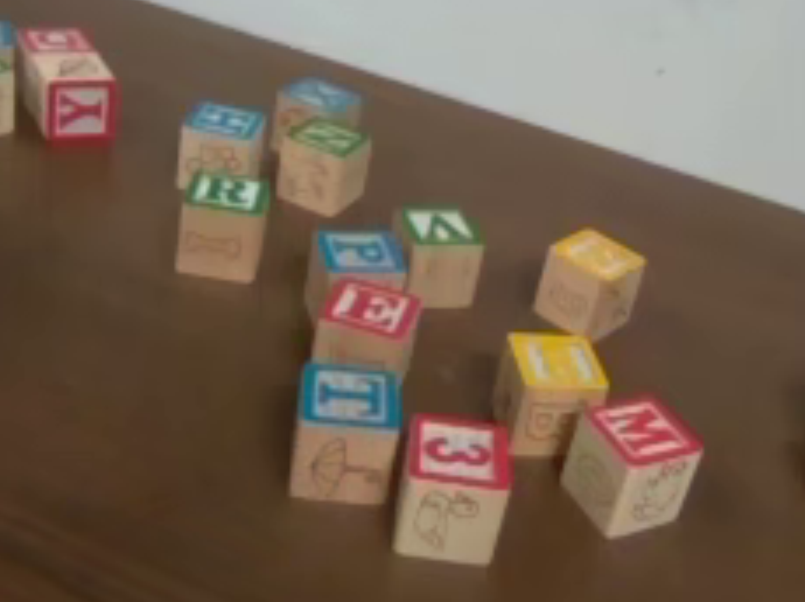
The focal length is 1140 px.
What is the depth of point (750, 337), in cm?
49.3
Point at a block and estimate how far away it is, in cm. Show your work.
Location: (456, 488)
Opposite edges: (445, 558), (464, 422)
Apparent span = √((464 - 445)² + (558 - 422)²) = 137 px
True span ≈ 4.0 cm
Distance = focal length × true span / apparent span = 1140 × 4.0 / 137 = 33.3 cm
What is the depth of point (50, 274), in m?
0.425
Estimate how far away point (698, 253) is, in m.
0.552
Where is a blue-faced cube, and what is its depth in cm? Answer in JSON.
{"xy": [222, 131], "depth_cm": 48.6}
